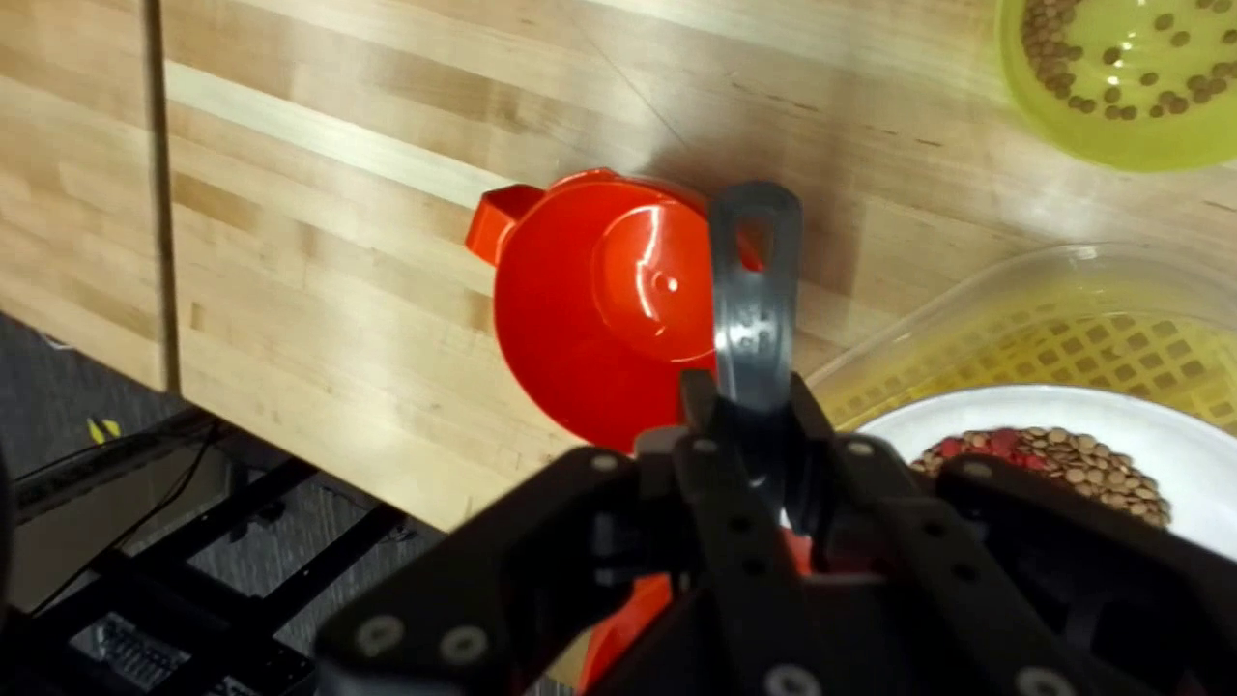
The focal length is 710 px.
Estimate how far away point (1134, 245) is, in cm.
31.3
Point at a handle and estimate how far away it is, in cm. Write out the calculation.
Position in the image: (754, 293)
Endpoints: (756, 182), (756, 411)
Span in pixels = 411 − 182 = 229 px
True span ≈ 5.0 cm
Depth = focal length × true span ÷ span in pixels = 710 × 5.0 ÷ 229 = 15.5 cm
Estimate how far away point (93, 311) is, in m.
0.60
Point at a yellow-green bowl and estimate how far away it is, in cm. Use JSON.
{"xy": [1183, 141], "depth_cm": 27.7}
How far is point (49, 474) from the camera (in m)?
1.56
